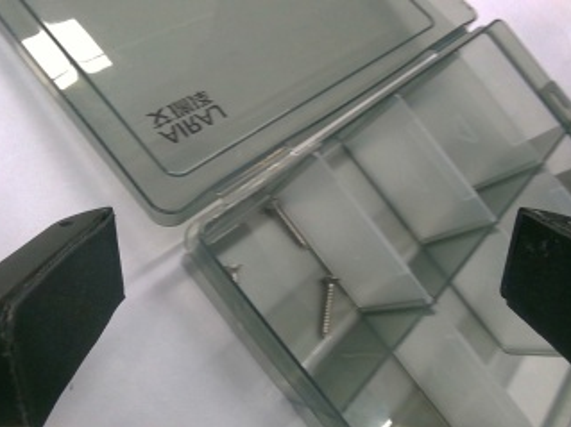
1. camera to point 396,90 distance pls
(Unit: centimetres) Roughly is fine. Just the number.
15
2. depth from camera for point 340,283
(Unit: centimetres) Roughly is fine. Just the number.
16
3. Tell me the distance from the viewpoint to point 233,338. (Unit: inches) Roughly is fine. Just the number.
6
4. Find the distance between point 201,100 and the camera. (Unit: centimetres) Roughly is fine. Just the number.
15
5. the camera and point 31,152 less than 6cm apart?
no
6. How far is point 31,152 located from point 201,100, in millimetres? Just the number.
63
